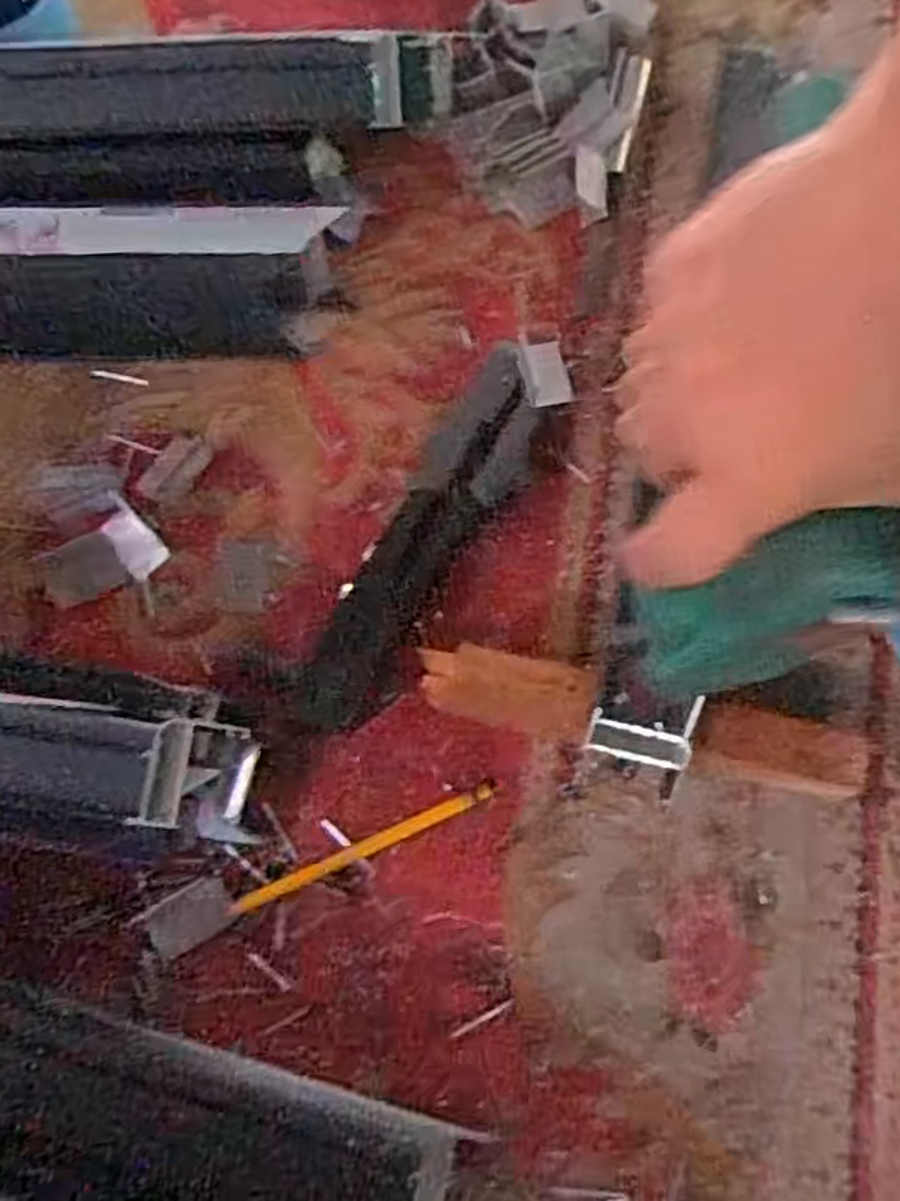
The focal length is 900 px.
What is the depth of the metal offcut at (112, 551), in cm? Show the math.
Edge pixels: (53, 602), (150, 526)
True size across the view ≈ 7.0 cm
Size in pixels = √((150 − 53)² + (602 − 526)²) = 123 px
Distance from the camera = focal length × true size / size in pixels = 900 × 7.0 / 123 = 51.2 cm
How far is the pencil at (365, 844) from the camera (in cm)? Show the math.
Edge pixels: (231, 913), (494, 788)
True size across the view ≈ 15.1 cm
Size in pixels = √((494 − 231)² + (913 − 788)²) = 291 px
Distance from the camera = focal length × true size / size in pixels = 900 × 15.1 / 291 = 46.7 cm
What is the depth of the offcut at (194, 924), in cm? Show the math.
Edge pixels: (148, 942), (229, 894)
True size across the view ≈ 4.8 cm
Size in pixels = √((229 − 148)² + (942 − 894)²) = 94 px
Distance from the camera = focal length × true size / size in pixels = 900 × 4.8 / 94 = 46.0 cm
